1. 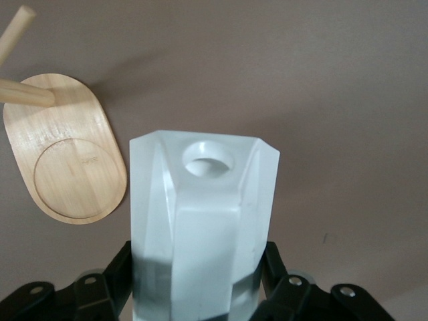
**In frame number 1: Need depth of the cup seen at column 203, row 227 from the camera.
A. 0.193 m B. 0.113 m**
B. 0.113 m

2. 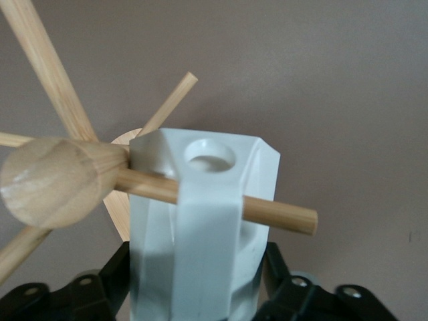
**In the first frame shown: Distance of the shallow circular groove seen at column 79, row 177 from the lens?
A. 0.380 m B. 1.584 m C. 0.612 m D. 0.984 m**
A. 0.380 m

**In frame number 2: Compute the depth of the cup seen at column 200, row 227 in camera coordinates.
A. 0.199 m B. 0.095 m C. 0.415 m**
B. 0.095 m

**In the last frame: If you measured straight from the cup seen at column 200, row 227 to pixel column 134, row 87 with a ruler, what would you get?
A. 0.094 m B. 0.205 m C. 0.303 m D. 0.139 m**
C. 0.303 m

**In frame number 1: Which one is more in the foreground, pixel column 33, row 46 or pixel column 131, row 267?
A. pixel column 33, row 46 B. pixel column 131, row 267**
B. pixel column 131, row 267

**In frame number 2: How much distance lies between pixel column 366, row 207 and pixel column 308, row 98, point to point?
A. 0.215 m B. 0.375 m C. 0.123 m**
A. 0.215 m

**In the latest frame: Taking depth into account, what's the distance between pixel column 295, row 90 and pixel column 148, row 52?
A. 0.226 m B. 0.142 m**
A. 0.226 m

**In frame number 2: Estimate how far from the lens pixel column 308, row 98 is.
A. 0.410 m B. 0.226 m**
A. 0.410 m

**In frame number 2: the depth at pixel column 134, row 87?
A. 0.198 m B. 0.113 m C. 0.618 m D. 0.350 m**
D. 0.350 m

